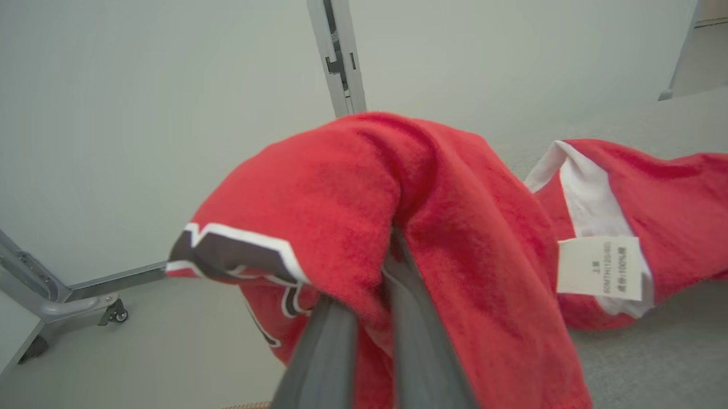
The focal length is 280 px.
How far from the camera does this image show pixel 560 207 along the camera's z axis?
213 millimetres

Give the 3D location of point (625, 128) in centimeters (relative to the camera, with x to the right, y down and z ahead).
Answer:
(37.9, -11.0, 39.2)

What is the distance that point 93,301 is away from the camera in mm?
747

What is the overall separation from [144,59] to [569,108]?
3.536ft

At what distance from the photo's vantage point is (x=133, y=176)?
0.69 m

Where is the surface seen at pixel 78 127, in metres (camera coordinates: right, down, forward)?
(-0.651, -0.176, 0.609)

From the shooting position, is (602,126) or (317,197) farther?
(602,126)

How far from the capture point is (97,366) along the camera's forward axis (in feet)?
2.22

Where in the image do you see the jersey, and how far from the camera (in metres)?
(353, 194), 0.090 metres

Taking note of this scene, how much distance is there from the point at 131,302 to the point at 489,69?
48.07 inches

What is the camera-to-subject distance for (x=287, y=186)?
0.09m

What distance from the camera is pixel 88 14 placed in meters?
0.51

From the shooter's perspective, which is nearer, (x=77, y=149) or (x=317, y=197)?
(x=317, y=197)

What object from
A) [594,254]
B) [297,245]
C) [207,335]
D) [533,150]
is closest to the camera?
[297,245]

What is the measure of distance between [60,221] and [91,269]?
0.586 feet

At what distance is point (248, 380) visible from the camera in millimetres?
581

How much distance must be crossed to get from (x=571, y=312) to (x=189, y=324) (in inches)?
33.42

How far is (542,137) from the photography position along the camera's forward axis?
0.43 meters
